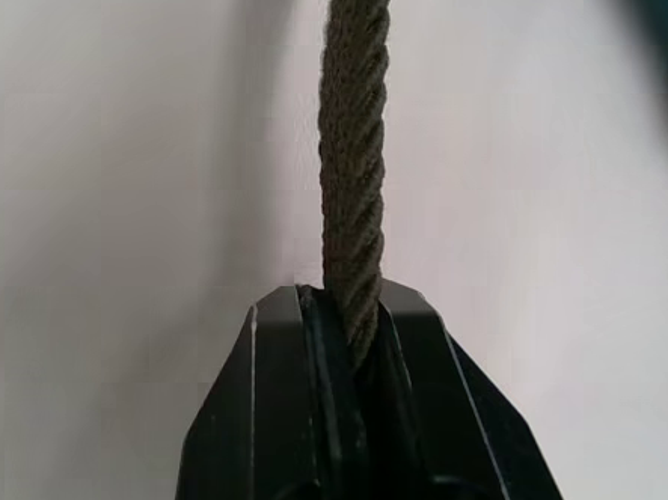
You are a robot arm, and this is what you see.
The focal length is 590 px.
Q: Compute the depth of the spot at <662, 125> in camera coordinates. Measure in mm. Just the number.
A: 156
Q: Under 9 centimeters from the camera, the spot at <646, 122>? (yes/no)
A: No.
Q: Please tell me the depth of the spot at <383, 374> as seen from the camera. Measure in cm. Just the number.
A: 6.8
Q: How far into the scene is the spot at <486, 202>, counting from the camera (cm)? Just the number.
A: 13.7
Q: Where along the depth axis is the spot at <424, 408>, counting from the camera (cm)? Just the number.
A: 6.2
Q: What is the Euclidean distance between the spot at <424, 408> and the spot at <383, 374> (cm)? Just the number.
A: 0.7
